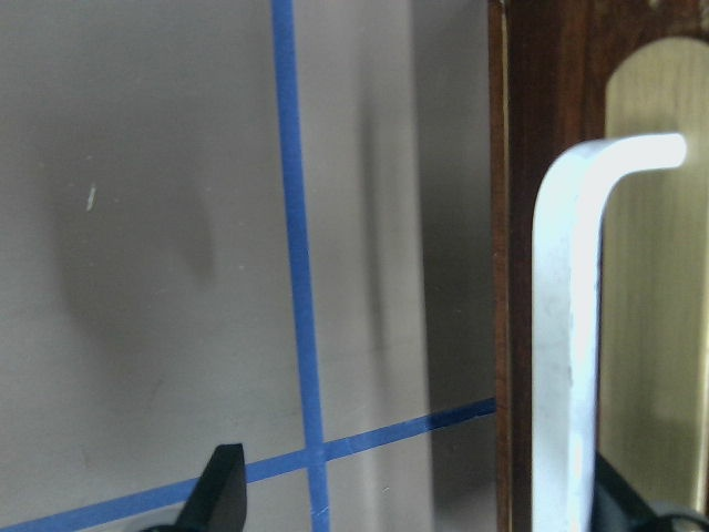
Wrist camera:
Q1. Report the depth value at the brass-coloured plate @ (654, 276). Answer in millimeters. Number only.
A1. 139

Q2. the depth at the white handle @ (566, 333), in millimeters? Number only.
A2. 125

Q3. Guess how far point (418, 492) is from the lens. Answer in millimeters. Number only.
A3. 292

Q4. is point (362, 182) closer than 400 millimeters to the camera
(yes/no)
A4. Yes

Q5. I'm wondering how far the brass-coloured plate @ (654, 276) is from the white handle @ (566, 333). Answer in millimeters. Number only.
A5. 36

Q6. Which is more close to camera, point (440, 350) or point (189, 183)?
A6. point (189, 183)

